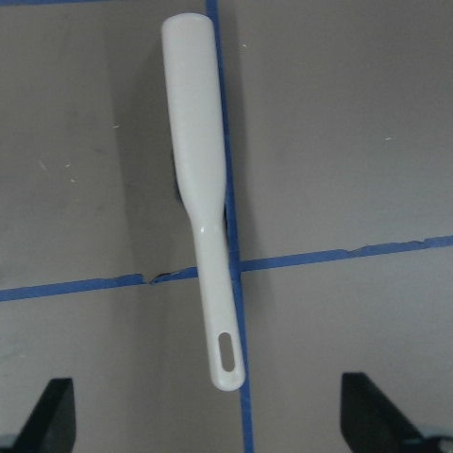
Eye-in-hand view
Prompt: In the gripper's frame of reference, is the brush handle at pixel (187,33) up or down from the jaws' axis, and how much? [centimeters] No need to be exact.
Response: up: 18 cm

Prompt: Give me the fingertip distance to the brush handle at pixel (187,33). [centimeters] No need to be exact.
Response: 25 cm

